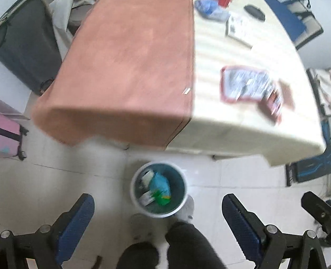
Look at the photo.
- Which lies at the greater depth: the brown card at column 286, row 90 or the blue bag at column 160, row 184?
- The blue bag is farther.
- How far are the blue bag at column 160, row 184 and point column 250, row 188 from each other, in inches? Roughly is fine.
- About 24 in apart.
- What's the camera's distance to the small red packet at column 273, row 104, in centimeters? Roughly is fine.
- The depth is 24 cm.
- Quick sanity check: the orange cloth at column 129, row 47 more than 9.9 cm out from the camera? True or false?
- true
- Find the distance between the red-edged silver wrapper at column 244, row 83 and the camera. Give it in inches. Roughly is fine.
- Close to 10 in.
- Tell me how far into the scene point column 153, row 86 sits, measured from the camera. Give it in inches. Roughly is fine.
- Looks like 9 in.
